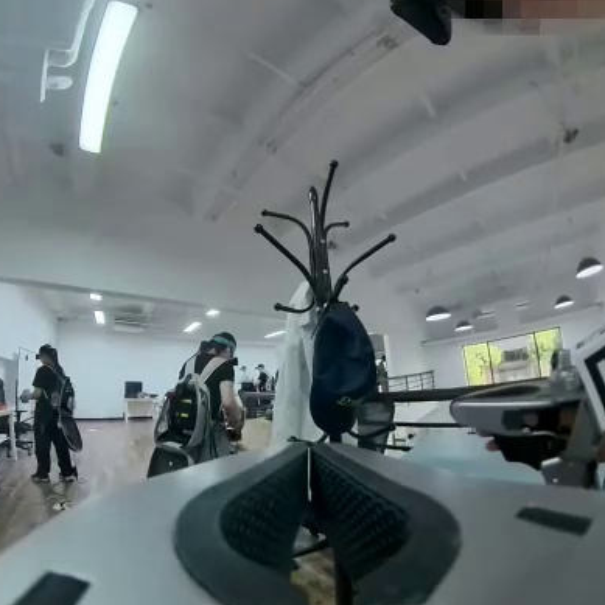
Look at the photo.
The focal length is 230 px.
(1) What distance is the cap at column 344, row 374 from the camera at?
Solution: Approx. 46 cm
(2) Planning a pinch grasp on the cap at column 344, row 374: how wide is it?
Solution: Approx. 13 cm
